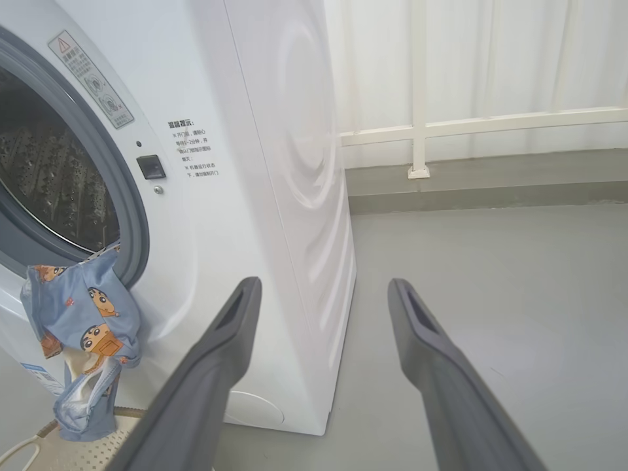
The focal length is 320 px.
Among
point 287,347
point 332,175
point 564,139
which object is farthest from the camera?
point 564,139

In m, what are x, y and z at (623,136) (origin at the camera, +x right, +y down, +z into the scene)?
(0.969, -0.313, 1.009)

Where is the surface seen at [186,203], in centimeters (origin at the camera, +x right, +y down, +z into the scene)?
(-11.1, -2.7, 28.6)

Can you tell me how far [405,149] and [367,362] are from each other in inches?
31.48

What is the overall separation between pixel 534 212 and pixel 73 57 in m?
1.034

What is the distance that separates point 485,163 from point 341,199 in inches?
27.71

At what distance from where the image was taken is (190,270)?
331mm

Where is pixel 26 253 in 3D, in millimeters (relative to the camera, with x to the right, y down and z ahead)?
(-414, 26, 460)

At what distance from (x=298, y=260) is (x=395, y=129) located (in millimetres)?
818

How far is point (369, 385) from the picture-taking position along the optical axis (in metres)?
0.547

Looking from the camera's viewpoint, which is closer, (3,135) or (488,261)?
(3,135)

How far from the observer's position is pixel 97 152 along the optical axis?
30.4cm

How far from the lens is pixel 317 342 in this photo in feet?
1.480

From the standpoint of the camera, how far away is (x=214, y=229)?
0.288 meters

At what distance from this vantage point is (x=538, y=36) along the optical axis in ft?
2.938

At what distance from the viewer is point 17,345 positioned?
0.532 metres

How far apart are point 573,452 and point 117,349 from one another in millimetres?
606

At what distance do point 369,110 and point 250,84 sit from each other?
877mm

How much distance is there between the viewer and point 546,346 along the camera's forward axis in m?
0.546

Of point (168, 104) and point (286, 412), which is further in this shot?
point (286, 412)

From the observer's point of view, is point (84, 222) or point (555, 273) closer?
point (84, 222)

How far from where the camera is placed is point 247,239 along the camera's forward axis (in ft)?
0.930

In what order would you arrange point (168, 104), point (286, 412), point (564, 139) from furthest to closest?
point (564, 139) > point (286, 412) > point (168, 104)
